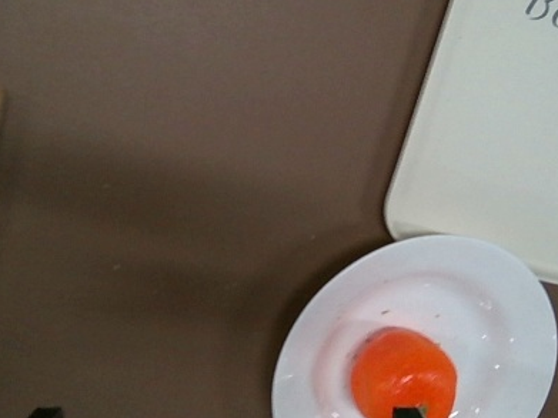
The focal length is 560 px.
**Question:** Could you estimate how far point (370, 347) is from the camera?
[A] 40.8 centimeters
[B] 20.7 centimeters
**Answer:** A

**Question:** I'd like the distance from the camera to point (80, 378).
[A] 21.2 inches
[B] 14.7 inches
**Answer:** B

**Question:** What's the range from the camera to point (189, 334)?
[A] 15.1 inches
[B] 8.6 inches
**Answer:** A

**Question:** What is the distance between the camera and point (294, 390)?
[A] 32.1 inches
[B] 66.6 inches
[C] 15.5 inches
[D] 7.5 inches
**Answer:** C

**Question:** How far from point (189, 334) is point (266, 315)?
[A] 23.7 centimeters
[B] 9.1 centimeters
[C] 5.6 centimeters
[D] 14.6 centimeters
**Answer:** C

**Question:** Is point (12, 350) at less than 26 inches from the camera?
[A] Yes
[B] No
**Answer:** A

